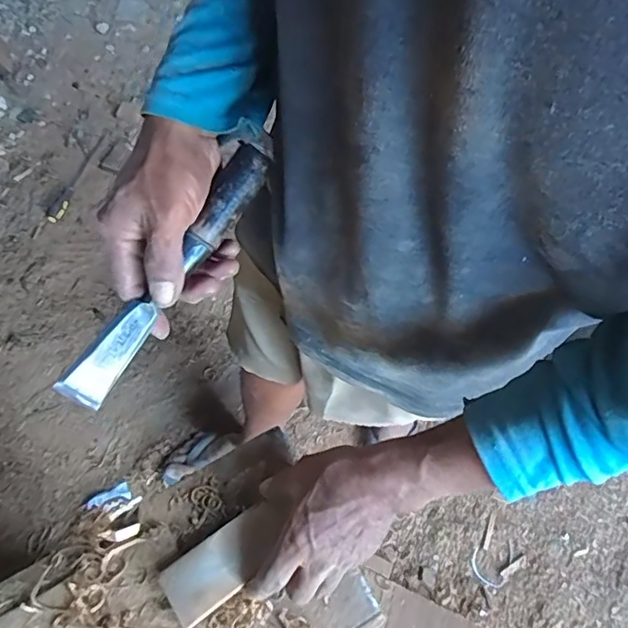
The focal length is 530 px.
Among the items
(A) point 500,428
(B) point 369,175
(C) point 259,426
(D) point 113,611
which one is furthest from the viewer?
(C) point 259,426

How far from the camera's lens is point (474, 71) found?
199 millimetres

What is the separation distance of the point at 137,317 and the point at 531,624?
1.063 meters

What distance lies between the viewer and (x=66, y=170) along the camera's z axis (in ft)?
4.870

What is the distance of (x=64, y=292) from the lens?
1336 millimetres

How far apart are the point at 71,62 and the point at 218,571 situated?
5.740 ft

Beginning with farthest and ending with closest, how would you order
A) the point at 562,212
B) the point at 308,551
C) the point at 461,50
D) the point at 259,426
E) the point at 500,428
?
the point at 259,426 > the point at 308,551 > the point at 500,428 > the point at 562,212 > the point at 461,50

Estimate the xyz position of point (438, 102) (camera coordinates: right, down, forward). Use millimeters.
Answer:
(56, -95, 228)

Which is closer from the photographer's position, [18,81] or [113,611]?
[113,611]

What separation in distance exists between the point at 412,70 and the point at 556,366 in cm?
23.9

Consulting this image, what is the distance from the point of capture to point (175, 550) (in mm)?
497

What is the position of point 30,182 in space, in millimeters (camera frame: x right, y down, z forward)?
(-774, -364, 1459)

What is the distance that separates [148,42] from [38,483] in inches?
55.71

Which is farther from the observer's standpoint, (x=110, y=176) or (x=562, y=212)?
(x=110, y=176)

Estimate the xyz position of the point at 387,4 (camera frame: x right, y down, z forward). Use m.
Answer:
(0.030, -0.127, 0.208)

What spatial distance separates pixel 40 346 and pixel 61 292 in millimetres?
149

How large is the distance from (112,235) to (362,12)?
232mm

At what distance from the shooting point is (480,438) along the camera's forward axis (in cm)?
35.4

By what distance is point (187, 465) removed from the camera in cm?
112.0

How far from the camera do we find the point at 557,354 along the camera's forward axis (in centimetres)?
38.0

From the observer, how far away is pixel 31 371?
1.248m

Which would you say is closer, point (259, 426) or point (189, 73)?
point (189, 73)

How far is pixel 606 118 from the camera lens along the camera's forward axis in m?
0.187
